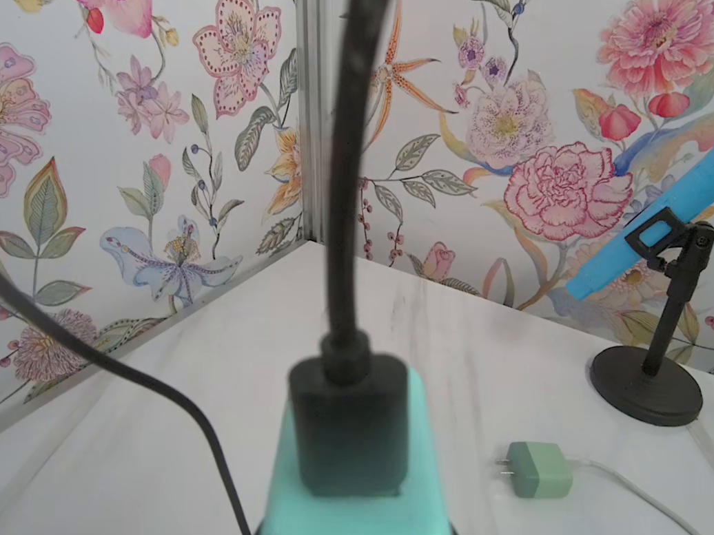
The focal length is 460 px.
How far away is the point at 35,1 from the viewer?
44.0cm

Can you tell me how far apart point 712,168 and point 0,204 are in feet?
2.183

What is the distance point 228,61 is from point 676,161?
23.03 inches

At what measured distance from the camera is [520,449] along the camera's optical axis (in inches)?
16.61

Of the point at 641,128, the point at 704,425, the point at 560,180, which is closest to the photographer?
the point at 704,425

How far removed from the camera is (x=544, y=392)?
0.523 metres

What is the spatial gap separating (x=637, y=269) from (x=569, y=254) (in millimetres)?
86

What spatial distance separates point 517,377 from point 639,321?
232 mm

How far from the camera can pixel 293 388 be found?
2.62 inches

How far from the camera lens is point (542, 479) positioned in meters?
0.396

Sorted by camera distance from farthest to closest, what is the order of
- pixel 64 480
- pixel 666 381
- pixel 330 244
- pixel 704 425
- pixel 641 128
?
pixel 641 128, pixel 666 381, pixel 704 425, pixel 64 480, pixel 330 244

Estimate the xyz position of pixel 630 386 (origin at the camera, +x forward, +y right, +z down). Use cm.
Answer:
(51.2, 30.5, 12.5)

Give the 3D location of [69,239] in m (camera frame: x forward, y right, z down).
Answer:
(0.519, -0.320, -0.028)

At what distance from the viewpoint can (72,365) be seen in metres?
0.556

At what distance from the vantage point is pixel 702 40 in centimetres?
50.5

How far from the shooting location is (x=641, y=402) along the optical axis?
0.492 metres

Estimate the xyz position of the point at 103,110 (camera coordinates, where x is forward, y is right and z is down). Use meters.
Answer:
(0.518, -0.280, -0.162)

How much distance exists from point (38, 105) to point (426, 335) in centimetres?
48.9

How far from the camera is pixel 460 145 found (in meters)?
0.697

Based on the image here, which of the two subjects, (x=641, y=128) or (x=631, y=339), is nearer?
(x=641, y=128)

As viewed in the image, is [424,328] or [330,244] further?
[424,328]

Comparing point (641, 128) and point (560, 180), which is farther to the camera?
point (560, 180)

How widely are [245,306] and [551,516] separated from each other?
441 mm
